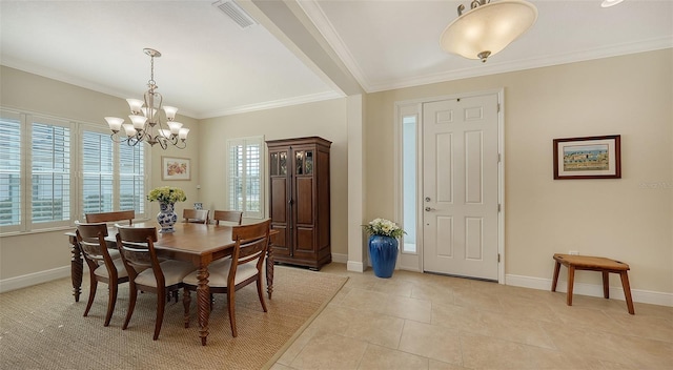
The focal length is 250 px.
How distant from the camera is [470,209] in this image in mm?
3184

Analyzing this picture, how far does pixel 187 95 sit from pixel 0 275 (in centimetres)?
310

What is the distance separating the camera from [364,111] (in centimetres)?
360

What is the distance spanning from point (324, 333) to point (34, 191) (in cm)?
394

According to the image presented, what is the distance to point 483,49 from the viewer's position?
1.54m

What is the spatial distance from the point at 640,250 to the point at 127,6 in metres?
5.32

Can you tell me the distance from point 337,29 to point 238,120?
308 centimetres

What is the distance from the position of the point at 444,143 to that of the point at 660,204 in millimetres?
2125

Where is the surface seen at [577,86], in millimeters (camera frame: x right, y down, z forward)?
(2650, -1080, 2744)

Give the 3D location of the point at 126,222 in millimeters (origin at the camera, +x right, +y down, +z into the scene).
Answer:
(-2981, 530, 3551)

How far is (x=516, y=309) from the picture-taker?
95.8 inches

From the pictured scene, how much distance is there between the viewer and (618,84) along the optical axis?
2.62 m

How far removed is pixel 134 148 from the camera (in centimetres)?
409

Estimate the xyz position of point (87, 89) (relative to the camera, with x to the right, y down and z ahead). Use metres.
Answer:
(-3.55, -1.36, 3.56)

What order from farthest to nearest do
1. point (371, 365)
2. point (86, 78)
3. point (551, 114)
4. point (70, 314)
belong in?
point (86, 78) → point (551, 114) → point (70, 314) → point (371, 365)

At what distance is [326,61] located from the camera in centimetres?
257

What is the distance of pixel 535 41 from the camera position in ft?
8.32

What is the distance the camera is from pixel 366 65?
306 cm

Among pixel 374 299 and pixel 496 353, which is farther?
pixel 374 299

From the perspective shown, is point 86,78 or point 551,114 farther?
point 86,78

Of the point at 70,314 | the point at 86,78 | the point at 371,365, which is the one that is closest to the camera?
the point at 371,365

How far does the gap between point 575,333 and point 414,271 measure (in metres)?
1.66

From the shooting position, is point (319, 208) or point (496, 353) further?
point (319, 208)
